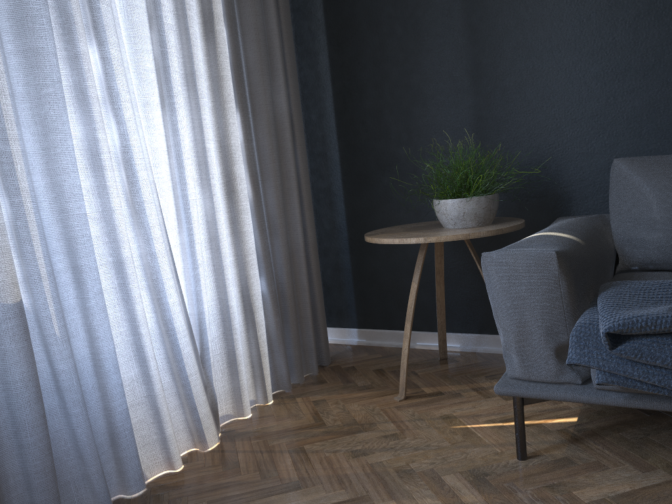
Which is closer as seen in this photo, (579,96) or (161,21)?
(161,21)

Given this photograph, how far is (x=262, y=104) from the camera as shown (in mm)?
2279

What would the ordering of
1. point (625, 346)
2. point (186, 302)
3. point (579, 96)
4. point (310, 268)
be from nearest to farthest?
point (625, 346)
point (186, 302)
point (579, 96)
point (310, 268)

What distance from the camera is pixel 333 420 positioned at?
2030 millimetres

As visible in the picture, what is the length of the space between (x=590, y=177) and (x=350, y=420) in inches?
51.3

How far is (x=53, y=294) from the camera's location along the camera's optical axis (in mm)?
1481

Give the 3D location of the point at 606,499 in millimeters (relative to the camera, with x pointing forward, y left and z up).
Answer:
(1403, -651, -573)

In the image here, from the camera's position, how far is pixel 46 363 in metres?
1.50

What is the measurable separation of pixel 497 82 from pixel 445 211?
2.25 feet

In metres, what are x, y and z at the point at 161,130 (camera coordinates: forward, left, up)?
(1.87, 0.56, 0.42)

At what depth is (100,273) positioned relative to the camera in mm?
1626

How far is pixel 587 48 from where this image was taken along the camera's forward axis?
7.16 ft

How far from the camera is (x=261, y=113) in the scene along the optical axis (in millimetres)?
2285

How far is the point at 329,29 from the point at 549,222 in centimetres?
133

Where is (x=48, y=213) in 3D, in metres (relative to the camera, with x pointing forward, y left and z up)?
(1.53, 0.75, 0.13)

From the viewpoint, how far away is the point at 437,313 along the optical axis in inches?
96.7

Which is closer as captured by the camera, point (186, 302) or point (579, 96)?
point (186, 302)

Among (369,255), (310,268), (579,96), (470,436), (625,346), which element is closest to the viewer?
(625,346)

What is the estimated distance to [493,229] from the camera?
1.94 m

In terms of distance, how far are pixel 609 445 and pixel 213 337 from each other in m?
1.31

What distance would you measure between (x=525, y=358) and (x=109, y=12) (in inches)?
59.4

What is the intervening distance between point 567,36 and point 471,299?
1.13m

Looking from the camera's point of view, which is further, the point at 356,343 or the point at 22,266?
the point at 356,343
